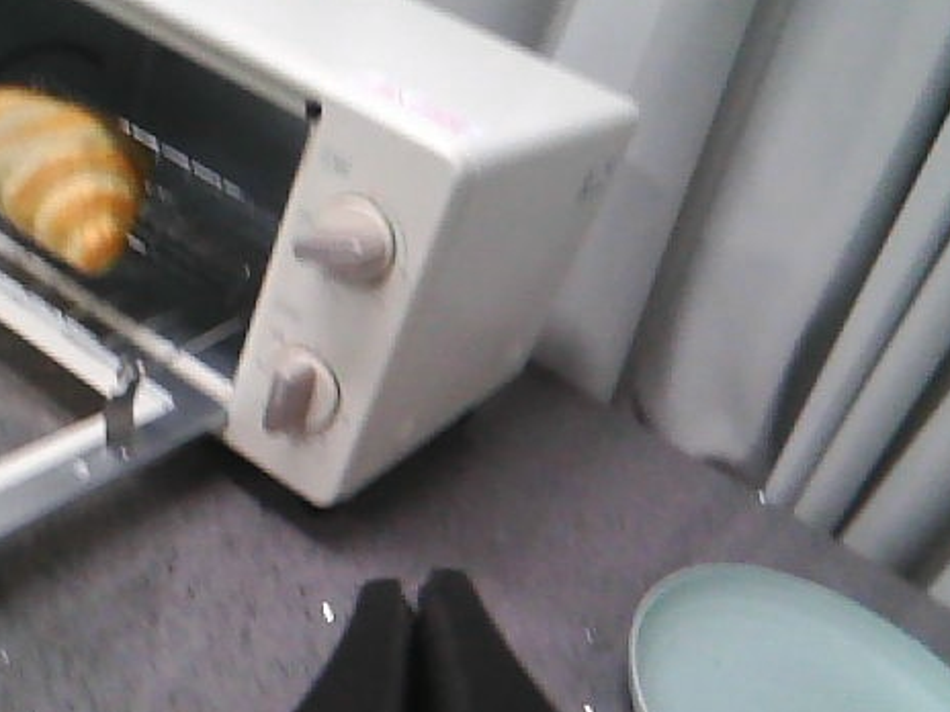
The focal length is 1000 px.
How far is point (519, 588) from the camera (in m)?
0.489
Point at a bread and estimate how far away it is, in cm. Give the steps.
Location: (46, 162)
Edges: (15, 226), (91, 109)
Span in pixels = √((91 − 15)² + (226 − 109)²) = 140 px
Physical span ≈ 6.6 cm
Depth = focal length × physical span ÷ span in pixels = 1000 × 6.6 ÷ 140 = 47.1 cm
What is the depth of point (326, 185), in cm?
39.4
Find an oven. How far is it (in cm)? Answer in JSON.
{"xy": [379, 179], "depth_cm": 38.2}
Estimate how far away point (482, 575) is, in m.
0.487
